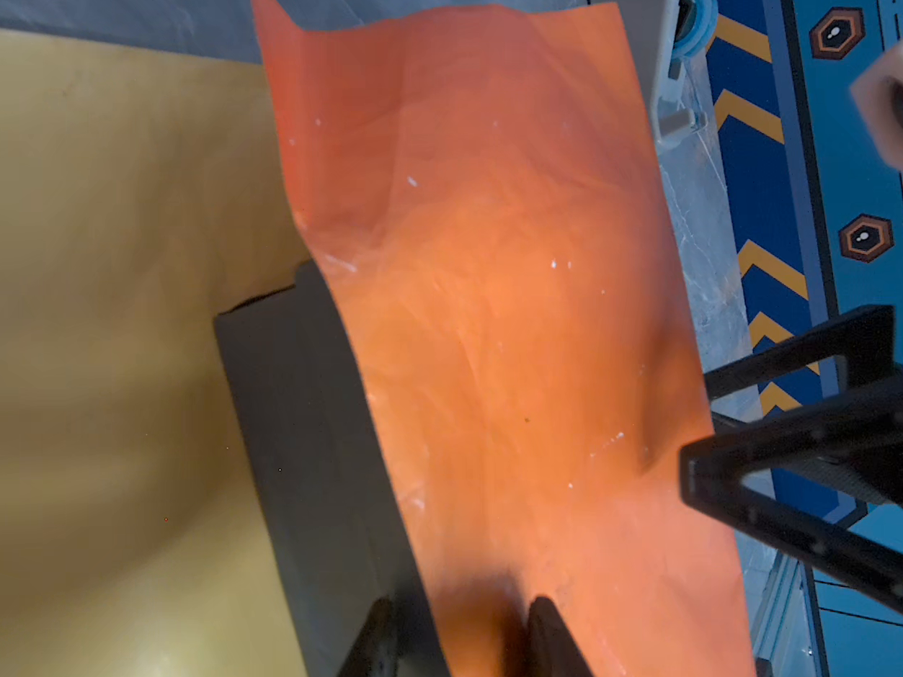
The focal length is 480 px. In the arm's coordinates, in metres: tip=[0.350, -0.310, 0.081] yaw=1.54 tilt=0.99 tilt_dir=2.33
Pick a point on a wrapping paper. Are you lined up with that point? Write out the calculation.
Wrapping paper: pixel (468, 144)
Going straight down, the gripper lands at: (466, 624)
Error right in the image: about -0.013 m
Error up in the image: about 0.086 m
Image right, in the arm's axes = (cos(yaw), sin(yaw)) = (cos(1.54), sin(1.54)) = (0.031, 1.000)
Image up, in the arm's axes = (-sin(yaw), cos(yaw)) = (-1.000, 0.031)
Move = error right * image right + error up * image up = -0.013 * (0.031, 1.000) + 0.086 * (-1.000, 0.031) = (-0.086, -0.010) m
New position = tip + move = (0.350, -0.310) + (-0.086, -0.010) = (0.264, -0.320) m
Length of the move = sqrt((-0.086)^2 + (-0.010)^2) = 0.087 m
Lined up (within 0.02 m)? 0.087 >= 0.02, so no
